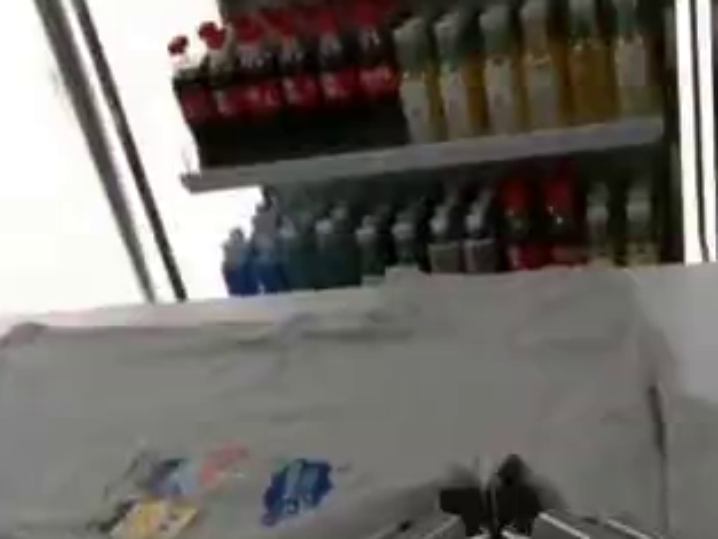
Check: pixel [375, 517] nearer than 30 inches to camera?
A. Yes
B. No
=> A
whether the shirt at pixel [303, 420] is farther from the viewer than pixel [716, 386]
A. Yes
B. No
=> A
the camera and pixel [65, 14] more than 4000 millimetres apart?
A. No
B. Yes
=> A
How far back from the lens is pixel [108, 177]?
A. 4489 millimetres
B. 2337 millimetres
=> B
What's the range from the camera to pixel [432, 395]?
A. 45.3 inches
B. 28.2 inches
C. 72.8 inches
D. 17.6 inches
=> D
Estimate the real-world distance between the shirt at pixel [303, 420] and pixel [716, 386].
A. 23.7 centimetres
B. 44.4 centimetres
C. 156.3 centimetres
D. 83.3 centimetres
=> A
